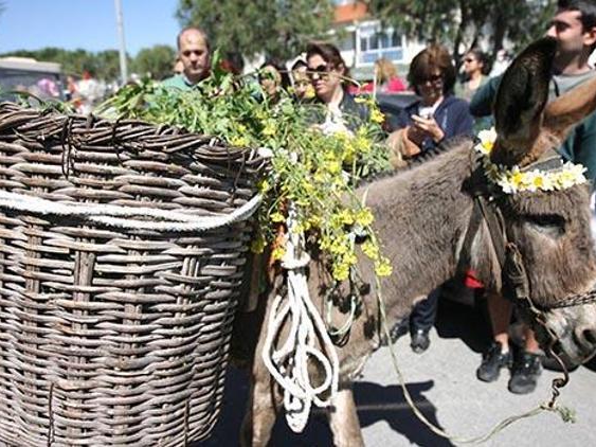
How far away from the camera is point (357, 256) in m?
2.18

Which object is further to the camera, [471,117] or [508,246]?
[471,117]

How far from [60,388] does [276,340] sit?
0.79m

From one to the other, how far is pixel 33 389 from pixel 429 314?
3589 mm

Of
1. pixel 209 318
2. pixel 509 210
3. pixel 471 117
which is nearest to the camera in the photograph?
pixel 209 318

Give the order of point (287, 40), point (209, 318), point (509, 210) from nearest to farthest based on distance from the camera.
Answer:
1. point (209, 318)
2. point (509, 210)
3. point (287, 40)

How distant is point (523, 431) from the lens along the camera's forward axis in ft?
11.3

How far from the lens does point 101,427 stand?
159 centimetres

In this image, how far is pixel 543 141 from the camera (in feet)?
6.47

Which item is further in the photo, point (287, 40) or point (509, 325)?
point (287, 40)

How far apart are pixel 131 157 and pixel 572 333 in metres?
1.67

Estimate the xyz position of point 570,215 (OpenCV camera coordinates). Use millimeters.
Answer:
(967, -28, 1927)

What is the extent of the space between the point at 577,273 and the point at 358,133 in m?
0.96

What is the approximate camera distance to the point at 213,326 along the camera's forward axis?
1.71m

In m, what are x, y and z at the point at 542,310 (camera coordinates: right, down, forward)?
(0.93, 0.33, 2.06)

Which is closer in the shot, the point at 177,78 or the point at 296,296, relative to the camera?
the point at 296,296

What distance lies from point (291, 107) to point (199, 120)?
35cm

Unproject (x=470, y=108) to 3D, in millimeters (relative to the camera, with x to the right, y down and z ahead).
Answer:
(1059, -705, 3354)

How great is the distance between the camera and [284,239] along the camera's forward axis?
6.31 ft

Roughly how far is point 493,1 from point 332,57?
2195 centimetres

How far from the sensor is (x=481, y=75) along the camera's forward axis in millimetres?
6930

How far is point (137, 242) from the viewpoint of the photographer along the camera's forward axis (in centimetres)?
145

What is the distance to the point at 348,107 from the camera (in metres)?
4.03
